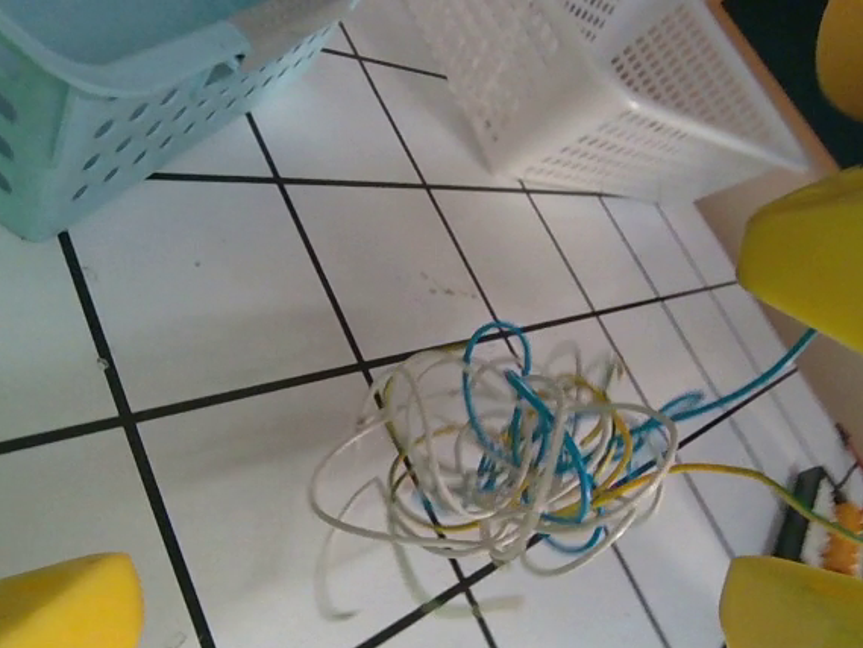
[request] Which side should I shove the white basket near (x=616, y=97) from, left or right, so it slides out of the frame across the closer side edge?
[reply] left
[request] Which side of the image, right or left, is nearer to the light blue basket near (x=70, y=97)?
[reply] left
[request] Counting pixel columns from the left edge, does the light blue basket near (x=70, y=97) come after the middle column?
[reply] no
